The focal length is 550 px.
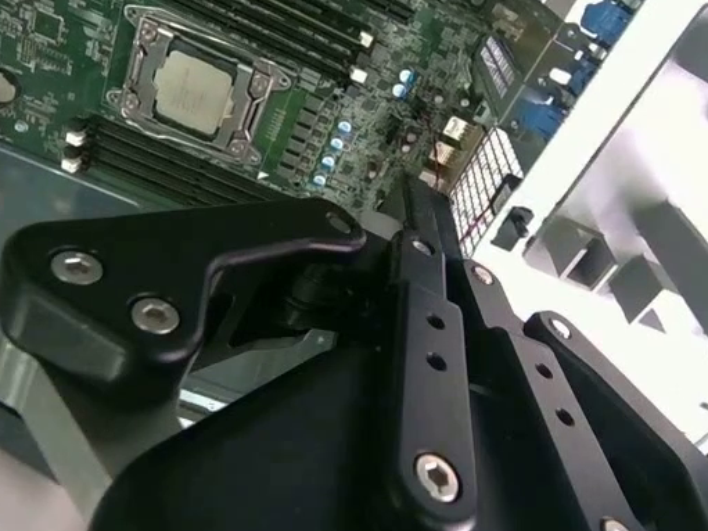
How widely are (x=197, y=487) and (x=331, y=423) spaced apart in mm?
21

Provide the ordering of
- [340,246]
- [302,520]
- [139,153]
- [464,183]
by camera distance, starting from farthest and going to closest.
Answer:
1. [139,153]
2. [464,183]
3. [340,246]
4. [302,520]

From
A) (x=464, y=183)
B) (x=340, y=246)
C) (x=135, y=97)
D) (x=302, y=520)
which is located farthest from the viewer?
(x=135, y=97)

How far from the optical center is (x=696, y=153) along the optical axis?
13.76 inches

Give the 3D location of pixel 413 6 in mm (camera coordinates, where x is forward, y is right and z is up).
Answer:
(301, 34, 146)

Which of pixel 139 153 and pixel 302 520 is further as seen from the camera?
pixel 139 153

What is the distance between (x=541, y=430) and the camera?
8.1cm

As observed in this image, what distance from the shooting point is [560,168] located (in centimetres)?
19.1

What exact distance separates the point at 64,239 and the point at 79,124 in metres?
0.307

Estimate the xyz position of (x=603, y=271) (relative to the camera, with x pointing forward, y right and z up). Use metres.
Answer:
(0.366, 0.170, -0.004)

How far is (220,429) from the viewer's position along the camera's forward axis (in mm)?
69

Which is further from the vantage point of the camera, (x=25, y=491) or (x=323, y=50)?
(x=25, y=491)

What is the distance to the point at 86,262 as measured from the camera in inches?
3.06

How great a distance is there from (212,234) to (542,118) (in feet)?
0.518

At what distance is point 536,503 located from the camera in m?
0.075

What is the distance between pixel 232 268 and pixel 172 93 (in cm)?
27.9

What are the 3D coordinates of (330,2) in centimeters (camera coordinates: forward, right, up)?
(30.3, -1.3, 14.9)

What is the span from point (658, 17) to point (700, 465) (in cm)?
13.4

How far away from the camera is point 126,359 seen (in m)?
0.070

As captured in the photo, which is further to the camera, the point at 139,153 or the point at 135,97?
the point at 139,153

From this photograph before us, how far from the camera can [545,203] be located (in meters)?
0.200

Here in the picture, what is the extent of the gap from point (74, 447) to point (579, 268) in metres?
0.371

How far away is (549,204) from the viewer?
200mm
